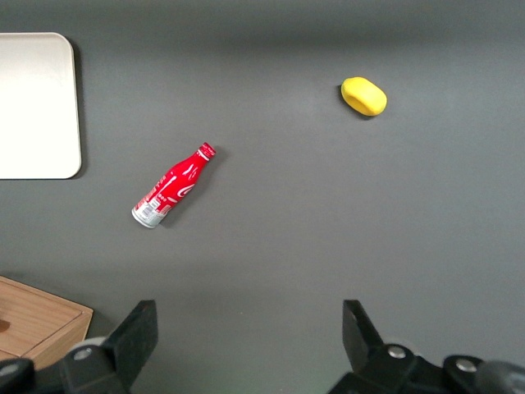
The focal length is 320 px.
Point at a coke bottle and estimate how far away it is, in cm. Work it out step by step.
Location: (179, 180)
Endpoints: (139, 222), (211, 147)
Size in pixels = √((211 − 139)² + (222 − 147)²) = 104 px
Actual size ≈ 19.1 cm
Depth = focal length × actual size / size in pixels = 320 × 19.1 / 104 = 58.8 cm
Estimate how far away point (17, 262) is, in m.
0.629
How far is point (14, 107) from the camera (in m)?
0.600
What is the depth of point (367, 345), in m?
0.103
